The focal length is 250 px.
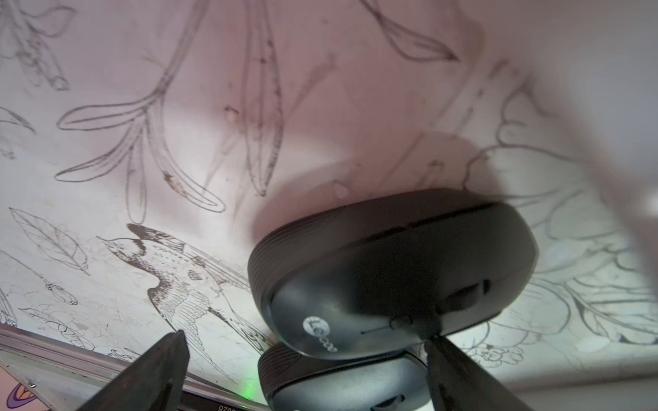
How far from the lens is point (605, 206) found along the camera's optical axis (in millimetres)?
84

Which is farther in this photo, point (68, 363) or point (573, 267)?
point (68, 363)

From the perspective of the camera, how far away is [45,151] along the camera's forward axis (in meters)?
0.097

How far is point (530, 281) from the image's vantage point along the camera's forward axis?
104 millimetres

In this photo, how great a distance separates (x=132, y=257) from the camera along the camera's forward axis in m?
0.129

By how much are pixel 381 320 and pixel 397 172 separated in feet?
0.151

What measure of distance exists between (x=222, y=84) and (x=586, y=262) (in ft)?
0.444

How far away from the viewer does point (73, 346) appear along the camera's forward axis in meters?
0.212

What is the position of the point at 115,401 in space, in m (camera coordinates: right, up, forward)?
(-0.054, -0.047, 0.059)

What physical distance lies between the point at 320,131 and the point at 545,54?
0.190 feet

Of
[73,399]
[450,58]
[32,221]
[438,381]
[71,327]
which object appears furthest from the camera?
[73,399]

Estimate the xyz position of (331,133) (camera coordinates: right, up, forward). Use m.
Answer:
(0.000, 0.022, 0.081)

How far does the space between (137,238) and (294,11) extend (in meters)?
0.121

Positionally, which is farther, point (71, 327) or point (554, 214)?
point (71, 327)

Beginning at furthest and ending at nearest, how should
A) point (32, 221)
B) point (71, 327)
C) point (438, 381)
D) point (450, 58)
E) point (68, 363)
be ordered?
1. point (68, 363)
2. point (71, 327)
3. point (32, 221)
4. point (438, 381)
5. point (450, 58)

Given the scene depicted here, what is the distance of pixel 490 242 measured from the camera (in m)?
0.080

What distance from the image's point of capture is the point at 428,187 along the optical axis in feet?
0.286

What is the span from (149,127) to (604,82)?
0.437 feet

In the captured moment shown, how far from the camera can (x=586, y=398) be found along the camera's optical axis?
0.126 metres

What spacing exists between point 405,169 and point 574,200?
0.167ft

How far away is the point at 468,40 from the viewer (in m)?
0.065

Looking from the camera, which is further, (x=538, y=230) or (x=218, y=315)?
(x=218, y=315)

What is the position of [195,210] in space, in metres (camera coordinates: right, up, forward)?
(-0.059, -0.002, 0.105)
